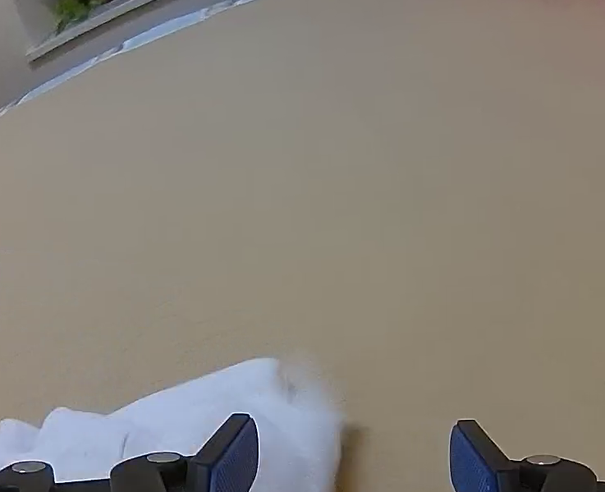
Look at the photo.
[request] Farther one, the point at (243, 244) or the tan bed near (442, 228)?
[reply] The point at (243, 244).
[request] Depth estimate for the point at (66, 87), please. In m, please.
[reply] Approximately 1.425 m.
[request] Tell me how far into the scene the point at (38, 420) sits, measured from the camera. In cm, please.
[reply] Approximately 43.3 cm.
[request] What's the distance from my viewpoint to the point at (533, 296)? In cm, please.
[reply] Approximately 36.3 cm.
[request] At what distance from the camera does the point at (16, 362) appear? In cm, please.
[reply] Approximately 51.0 cm.
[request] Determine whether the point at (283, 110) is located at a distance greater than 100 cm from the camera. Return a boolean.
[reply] False
